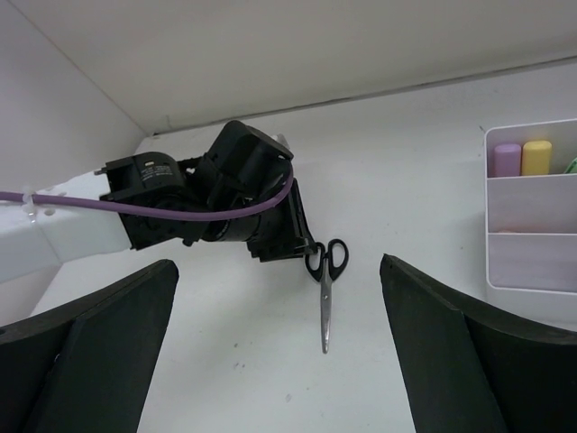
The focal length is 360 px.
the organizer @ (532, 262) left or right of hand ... Right
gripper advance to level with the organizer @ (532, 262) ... 0.113 metres
